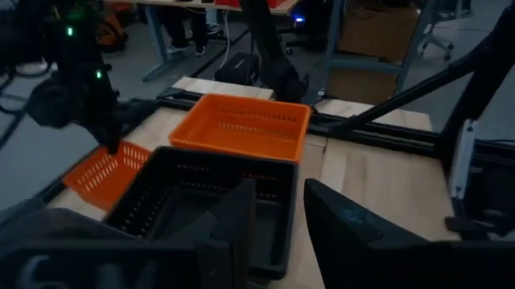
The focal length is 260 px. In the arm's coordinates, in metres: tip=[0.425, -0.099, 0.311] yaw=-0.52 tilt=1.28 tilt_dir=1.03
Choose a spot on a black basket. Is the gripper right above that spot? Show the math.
Black basket: pixel (187, 177)
Going straight down, the gripper lands: below the image
Gap right in the image: about -0.088 m
Gap up in the image: about 0.144 m
Image right, in the arm's axes = (cos(yaw), sin(yaw)) = (cos(-0.52), sin(-0.52)) = (0.868, -0.497)
Image up, in the arm's axes = (-sin(yaw), cos(yaw)) = (0.497, 0.868)
Move = gap right * image right + gap up * image up = -0.088 * (0.868, -0.497) + 0.144 * (0.497, 0.868) = (-0.005, 0.169) m
Target = tip + move = (0.425, -0.099) + (-0.005, 0.169) = (0.420, 0.070) m
Distance to move = sqrt((-0.005)^2 + 0.169^2) = 0.169 m
Lined up (within 0.02 m)? 0.169 >= 0.02, so no
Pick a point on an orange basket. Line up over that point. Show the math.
Orange basket: pixel (240, 125)
Going straight down, the gripper lands: below the image
Gap right in the image: about -0.033 m
Gap up in the image: about 0.257 m
Image right, in the arm's axes = (cos(yaw), sin(yaw)) = (cos(-0.52), sin(-0.52)) = (0.868, -0.497)
Image up, in the arm's axes = (-sin(yaw), cos(yaw)) = (0.497, 0.868)
Move = gap right * image right + gap up * image up = -0.033 * (0.868, -0.497) + 0.257 * (0.497, 0.868) = (0.099, 0.239) m
Target = tip + move = (0.425, -0.099) + (0.099, 0.239) = (0.524, 0.140) m
Distance to move = sqrt(0.099^2 + 0.239^2) = 0.259 m
Lined up before the move (within 0.02 m)? 0.259 >= 0.02, so no
